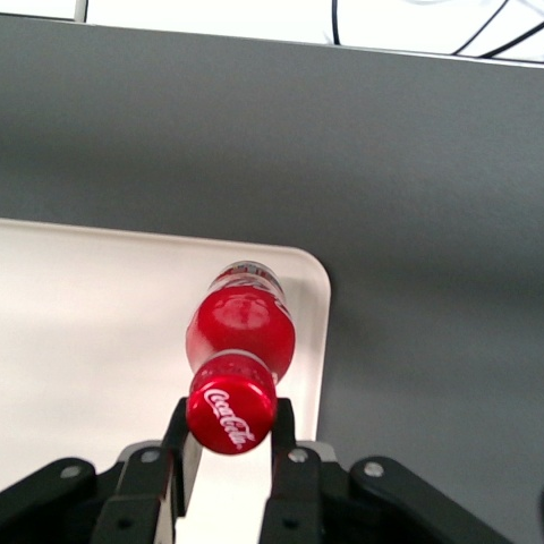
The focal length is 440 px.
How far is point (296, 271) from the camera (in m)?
0.366
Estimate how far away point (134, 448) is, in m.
0.114
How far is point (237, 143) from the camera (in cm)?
37.3
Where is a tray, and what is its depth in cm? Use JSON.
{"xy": [36, 333], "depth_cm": 36.8}
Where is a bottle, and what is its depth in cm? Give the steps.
Position in the image: (240, 333)
Endpoints: (188, 357), (291, 357)
Size in pixels = 291 - 188 = 103 px
Actual size ≈ 4.2 cm
Depth = focal length × actual size / size in pixels = 440 × 4.2 / 103 = 17.9 cm
